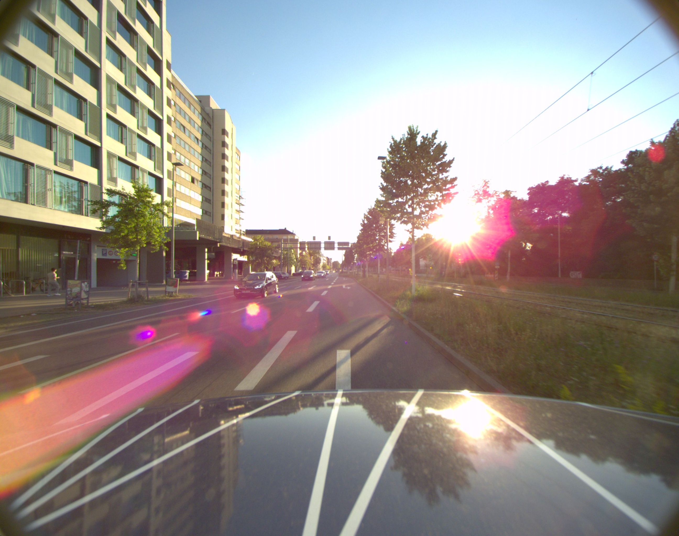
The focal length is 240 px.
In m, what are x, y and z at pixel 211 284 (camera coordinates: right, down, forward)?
(-14.53, 1.52, 26.78)

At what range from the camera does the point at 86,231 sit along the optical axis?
54.1ft

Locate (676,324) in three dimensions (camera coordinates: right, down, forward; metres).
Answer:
(8.73, 1.40, 6.20)

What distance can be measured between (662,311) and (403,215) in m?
9.30

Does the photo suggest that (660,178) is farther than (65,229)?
No

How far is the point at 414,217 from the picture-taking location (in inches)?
402

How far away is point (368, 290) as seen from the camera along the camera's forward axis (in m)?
16.7

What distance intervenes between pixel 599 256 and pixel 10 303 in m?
43.1

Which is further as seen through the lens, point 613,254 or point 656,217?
point 613,254

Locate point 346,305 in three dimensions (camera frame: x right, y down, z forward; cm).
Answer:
(26, 162, 1103)

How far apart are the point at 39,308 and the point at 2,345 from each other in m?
6.50

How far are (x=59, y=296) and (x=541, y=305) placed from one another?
24481 mm

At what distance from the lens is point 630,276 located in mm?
21381

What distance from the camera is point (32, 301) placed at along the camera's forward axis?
485 inches

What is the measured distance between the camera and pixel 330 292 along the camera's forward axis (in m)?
17.6

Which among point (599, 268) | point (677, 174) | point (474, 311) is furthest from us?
point (599, 268)

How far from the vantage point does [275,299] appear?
1448 centimetres

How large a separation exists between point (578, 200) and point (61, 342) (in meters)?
37.0

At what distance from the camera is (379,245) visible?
20365 mm

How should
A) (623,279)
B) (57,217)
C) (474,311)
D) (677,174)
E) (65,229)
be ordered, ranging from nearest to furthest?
(474,311)
(677,174)
(57,217)
(65,229)
(623,279)

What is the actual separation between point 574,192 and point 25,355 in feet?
142

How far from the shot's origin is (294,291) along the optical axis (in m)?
19.5

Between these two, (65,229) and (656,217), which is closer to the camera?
(656,217)
